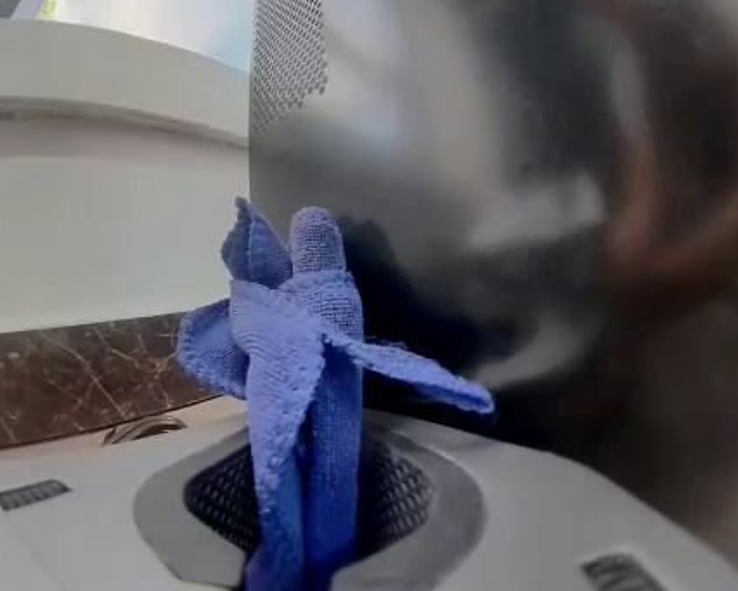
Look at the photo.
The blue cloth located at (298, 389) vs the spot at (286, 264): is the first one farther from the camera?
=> No
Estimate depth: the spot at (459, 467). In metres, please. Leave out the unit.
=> 0.067
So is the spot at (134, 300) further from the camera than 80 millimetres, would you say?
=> Yes
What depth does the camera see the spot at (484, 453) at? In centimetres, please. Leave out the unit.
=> 7.3
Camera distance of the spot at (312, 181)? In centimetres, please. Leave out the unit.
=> 11.0
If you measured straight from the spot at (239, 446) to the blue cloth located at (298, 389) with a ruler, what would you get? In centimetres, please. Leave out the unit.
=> 2.8
